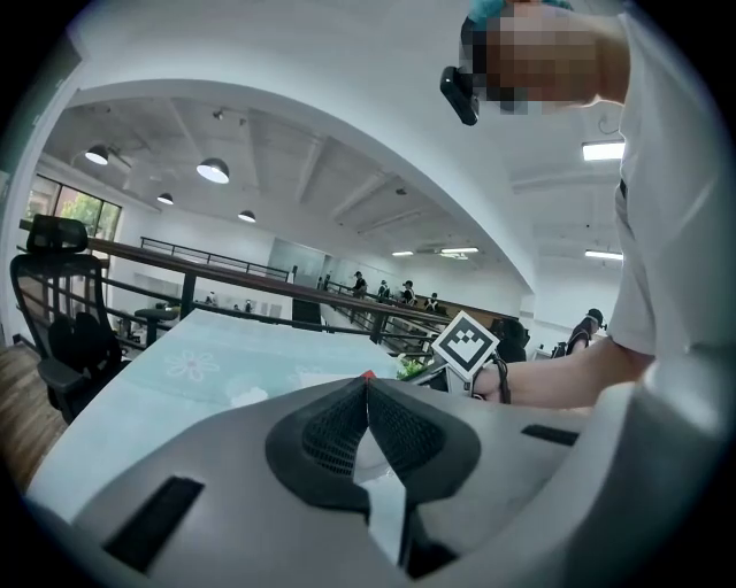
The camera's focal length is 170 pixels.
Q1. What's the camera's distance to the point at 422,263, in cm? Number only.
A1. 637.3

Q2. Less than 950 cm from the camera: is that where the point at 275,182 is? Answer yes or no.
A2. Yes.

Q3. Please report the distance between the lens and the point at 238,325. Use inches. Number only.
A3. 28.1

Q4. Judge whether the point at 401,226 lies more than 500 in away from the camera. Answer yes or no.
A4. No.

